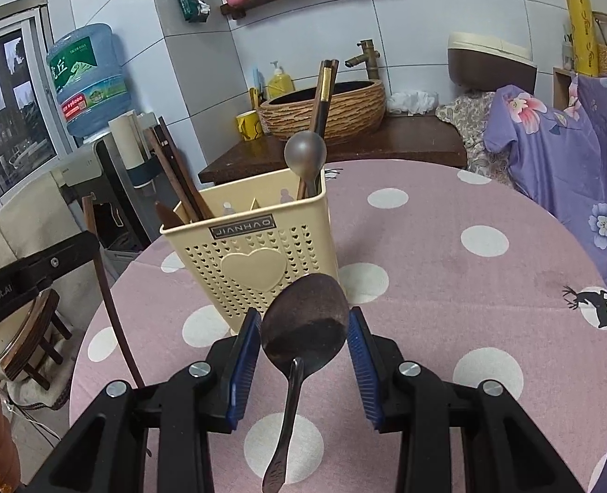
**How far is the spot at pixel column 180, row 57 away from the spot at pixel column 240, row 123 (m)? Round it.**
0.36m

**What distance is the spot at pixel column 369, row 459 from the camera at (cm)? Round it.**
17cm

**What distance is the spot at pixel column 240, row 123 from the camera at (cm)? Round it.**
100cm

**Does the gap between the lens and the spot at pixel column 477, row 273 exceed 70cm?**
nope

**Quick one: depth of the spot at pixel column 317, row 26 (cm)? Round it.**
83cm

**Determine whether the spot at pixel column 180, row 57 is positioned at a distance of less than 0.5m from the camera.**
nope

